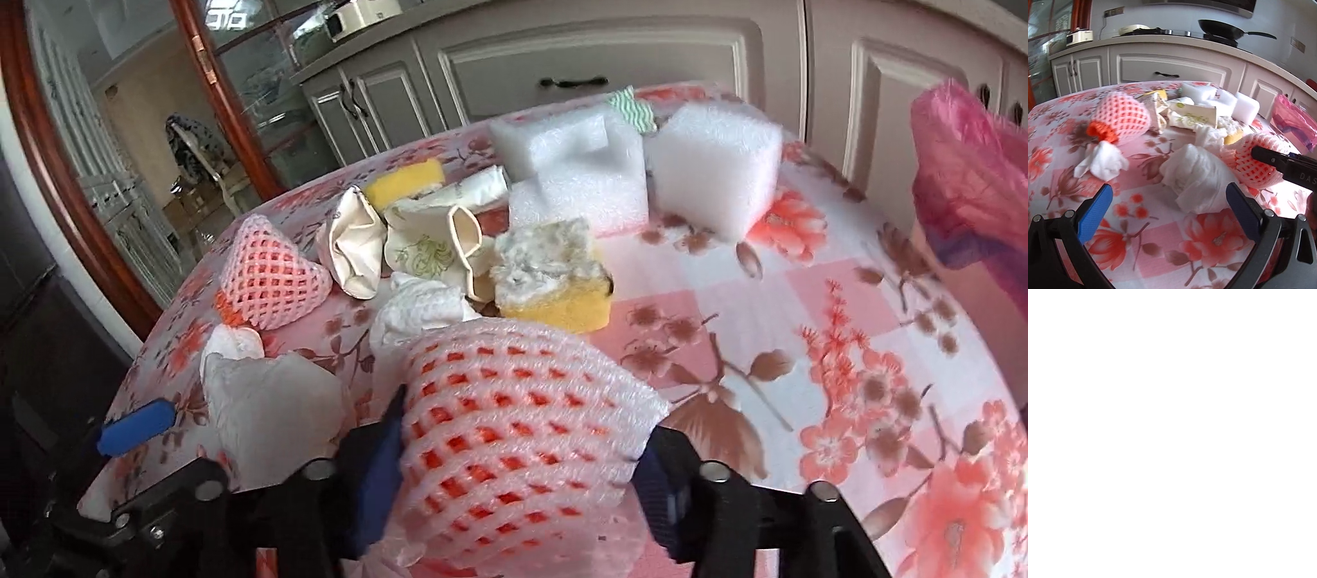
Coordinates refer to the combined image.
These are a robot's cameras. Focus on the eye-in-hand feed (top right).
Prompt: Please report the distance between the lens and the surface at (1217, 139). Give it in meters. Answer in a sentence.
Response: The range from the camera to the surface at (1217, 139) is 0.199 m.

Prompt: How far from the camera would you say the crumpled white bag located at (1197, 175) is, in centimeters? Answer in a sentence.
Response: The estimated depth of the crumpled white bag located at (1197, 175) from the camera is 11.8 cm.

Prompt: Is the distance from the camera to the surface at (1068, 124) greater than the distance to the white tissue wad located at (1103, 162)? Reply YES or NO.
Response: YES

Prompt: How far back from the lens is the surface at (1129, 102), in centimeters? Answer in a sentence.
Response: The distance between the lens and the surface at (1129, 102) is 17.5 cm.

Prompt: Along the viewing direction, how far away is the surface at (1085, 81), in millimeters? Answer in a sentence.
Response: The distance between the lens and the surface at (1085, 81) is 763 mm.

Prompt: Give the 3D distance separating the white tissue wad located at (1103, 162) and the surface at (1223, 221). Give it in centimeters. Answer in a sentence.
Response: As the crow flies, the white tissue wad located at (1103, 162) to the surface at (1223, 221) is 16.1 cm.

